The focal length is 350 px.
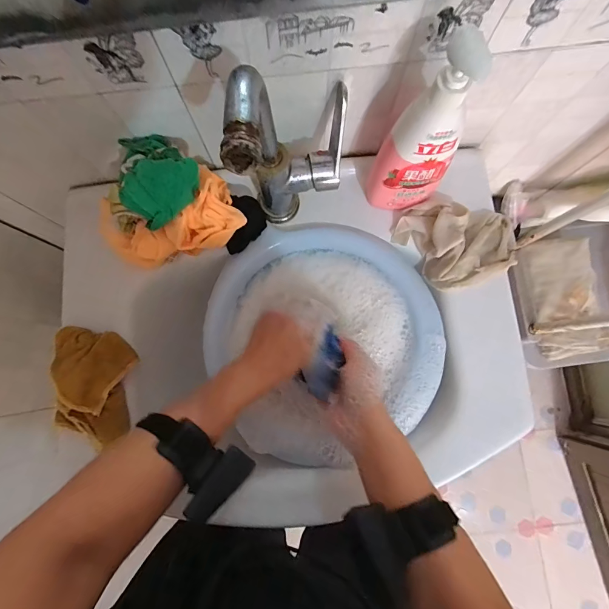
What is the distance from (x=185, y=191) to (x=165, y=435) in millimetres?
244

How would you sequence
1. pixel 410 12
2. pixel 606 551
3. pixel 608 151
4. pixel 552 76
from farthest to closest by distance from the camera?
pixel 606 551 → pixel 608 151 → pixel 552 76 → pixel 410 12

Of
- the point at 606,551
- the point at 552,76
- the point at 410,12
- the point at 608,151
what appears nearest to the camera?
the point at 410,12

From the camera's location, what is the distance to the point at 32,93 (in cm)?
33.2

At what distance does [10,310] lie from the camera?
53.2 centimetres

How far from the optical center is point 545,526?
115.2 cm

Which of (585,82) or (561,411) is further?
(561,411)

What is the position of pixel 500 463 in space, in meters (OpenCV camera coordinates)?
(0.669, 0.544, 1.193)

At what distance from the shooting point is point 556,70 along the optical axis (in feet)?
1.220

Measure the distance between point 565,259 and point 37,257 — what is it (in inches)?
37.74

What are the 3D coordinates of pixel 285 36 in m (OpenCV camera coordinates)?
(-0.016, -0.231, 0.301)

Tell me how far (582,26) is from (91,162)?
21.35 inches

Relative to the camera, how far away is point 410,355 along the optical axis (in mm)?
447

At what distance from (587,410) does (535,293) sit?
0.757 metres

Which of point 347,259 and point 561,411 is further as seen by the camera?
point 561,411

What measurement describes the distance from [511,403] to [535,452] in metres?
0.999

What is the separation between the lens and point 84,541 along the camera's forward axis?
0.241 metres

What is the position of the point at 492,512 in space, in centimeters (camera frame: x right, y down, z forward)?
(62.7, 69.2, 116.1)

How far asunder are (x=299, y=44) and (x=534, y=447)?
1.391 m

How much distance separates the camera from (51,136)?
39.0 cm

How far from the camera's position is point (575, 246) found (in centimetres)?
67.4

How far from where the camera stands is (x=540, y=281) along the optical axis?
0.686 metres

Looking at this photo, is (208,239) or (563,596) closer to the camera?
(208,239)
